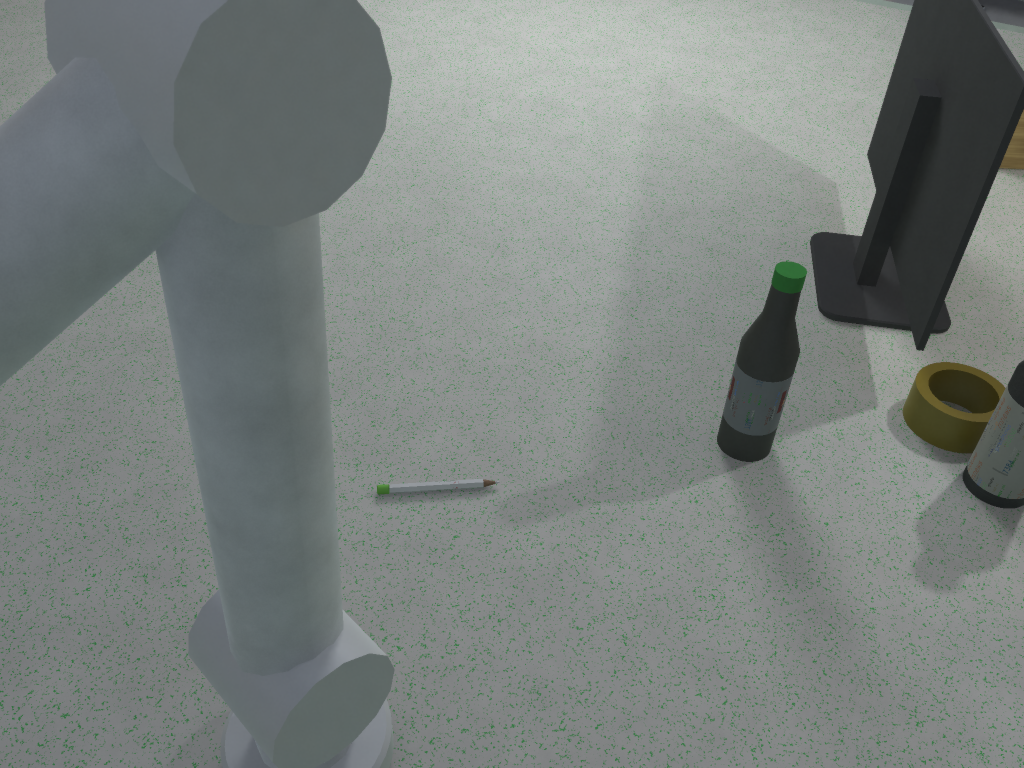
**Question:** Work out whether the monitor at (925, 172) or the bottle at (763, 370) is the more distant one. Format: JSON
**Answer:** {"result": "monitor"}

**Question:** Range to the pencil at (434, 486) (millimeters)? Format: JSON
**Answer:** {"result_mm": 942}

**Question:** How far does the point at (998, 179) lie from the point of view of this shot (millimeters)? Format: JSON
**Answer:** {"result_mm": 1524}

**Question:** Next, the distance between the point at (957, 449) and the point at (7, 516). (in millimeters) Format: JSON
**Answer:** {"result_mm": 1010}

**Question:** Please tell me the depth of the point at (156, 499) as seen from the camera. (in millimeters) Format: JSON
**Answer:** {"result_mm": 928}

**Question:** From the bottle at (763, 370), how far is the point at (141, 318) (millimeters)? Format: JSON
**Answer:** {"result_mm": 772}

